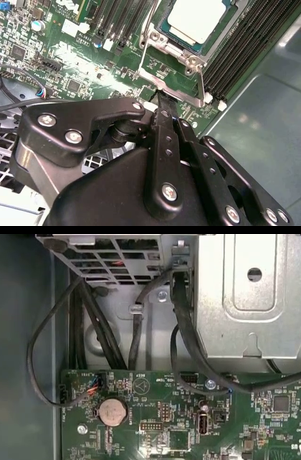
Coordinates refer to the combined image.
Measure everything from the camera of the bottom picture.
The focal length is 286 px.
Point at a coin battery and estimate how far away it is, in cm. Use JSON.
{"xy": [112, 412], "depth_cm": 20.5}
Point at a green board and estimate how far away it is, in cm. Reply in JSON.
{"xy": [175, 443], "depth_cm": 21.1}
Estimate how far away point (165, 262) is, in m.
0.16
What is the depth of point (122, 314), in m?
0.22
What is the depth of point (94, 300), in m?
0.21
